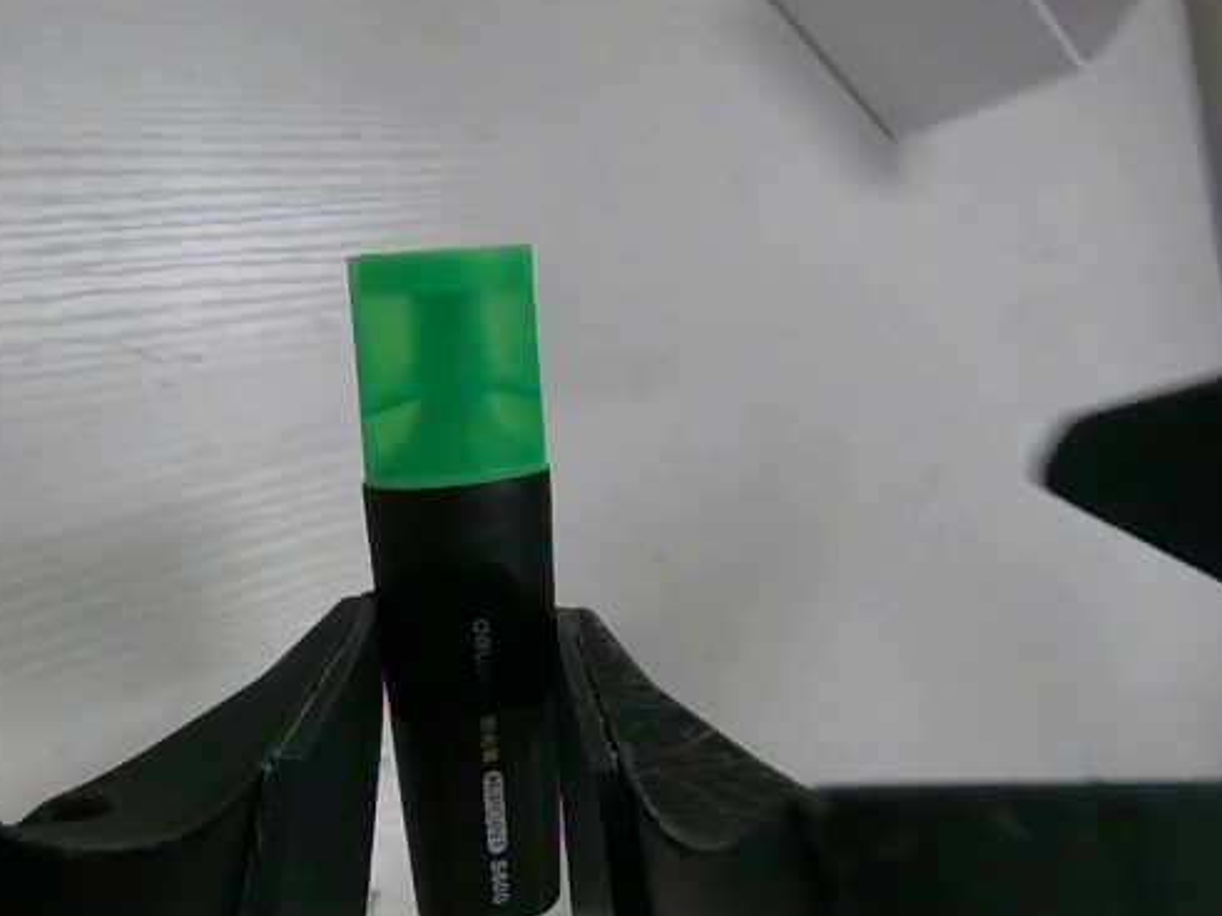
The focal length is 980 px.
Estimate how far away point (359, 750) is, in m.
0.108
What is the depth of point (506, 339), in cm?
13.1
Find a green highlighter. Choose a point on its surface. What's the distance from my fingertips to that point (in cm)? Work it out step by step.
Where the fingertips would meet: at (469, 623), depth ~ 14.9 cm
Green highlighter: at (441, 317), depth ~ 12.8 cm
Forward = object depth - fingertip depth = 12.8 - 14.9 = -2.1 cm
Right of the fingertips ~ -0.3 cm
Down from the fingertips ~ -4.2 cm
Straight-line distance = sqrt(forward**2 + right**2 + down**2) = sqrt((-2.1)**2 + (-0.3)**2 + (-4.2)**2) = 4.7 cm
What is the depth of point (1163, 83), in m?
0.500
